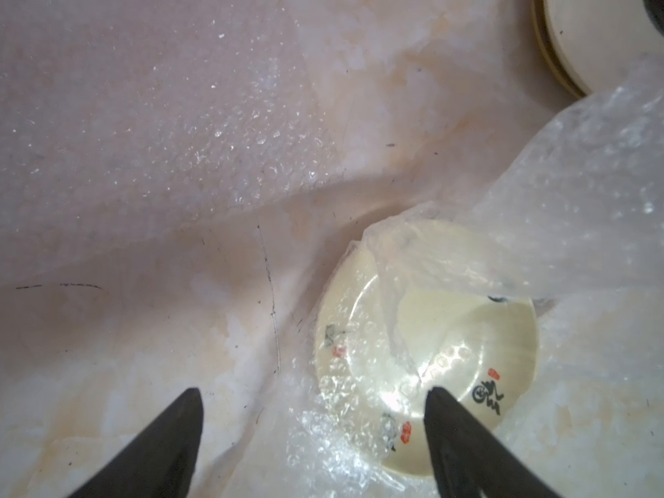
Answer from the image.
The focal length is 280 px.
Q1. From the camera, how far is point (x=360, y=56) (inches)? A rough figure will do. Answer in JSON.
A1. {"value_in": 8}

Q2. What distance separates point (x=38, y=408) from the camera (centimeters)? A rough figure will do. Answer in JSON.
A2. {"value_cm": 15}

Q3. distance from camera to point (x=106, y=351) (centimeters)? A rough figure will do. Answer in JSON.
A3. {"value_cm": 16}

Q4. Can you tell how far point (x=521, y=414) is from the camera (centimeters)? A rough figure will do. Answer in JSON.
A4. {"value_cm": 21}

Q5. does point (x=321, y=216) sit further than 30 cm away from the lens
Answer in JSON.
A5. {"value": false}

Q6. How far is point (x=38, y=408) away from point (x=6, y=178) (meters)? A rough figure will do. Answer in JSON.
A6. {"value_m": 0.13}

